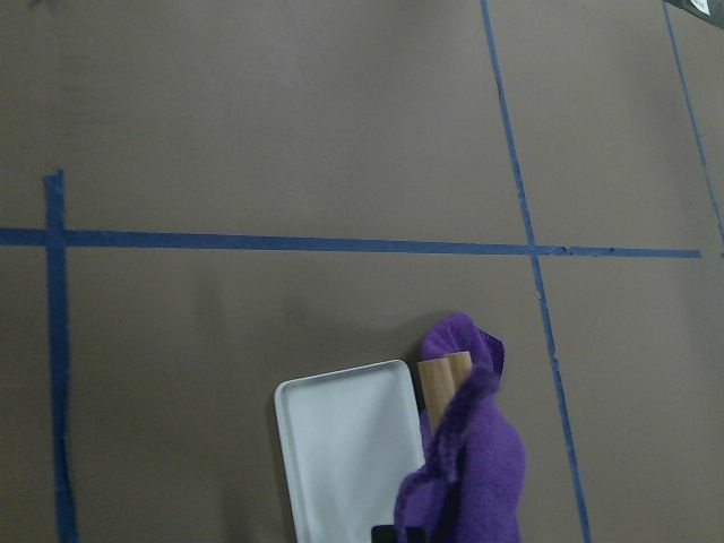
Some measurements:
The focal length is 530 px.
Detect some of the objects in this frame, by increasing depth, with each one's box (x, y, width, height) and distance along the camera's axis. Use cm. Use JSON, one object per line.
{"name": "white tray", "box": [275, 360, 148, 183], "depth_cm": 36.5}
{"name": "wooden block", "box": [419, 352, 53, 79], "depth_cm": 38.0}

